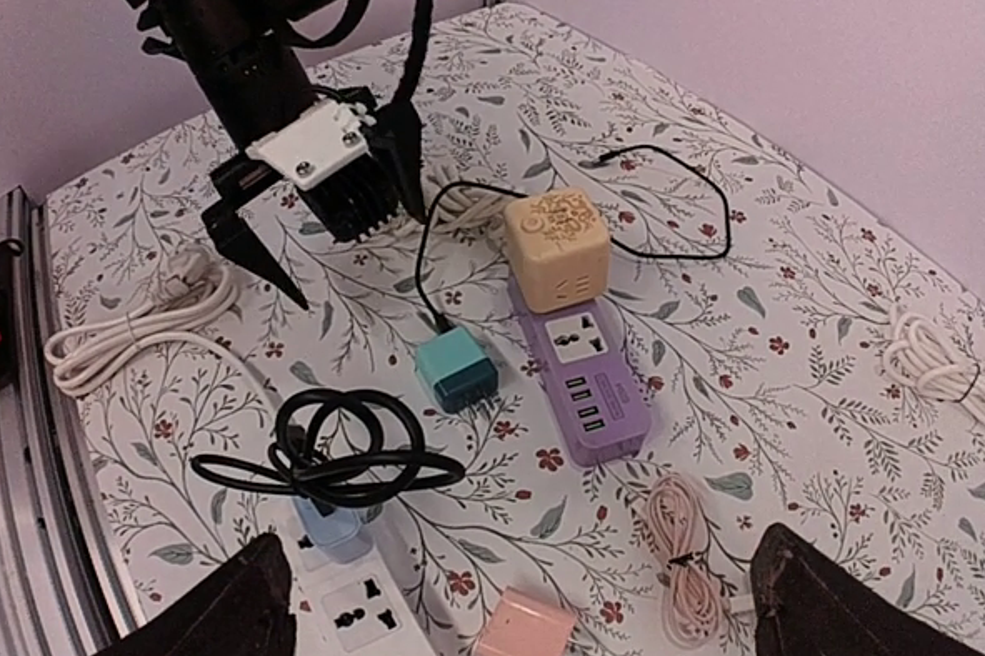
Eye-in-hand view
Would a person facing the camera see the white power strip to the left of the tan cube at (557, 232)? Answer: No.
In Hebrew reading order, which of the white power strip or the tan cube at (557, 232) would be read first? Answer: The tan cube.
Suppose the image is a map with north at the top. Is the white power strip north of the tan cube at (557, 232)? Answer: No.
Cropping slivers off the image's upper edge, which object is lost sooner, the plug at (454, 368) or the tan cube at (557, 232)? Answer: The tan cube.
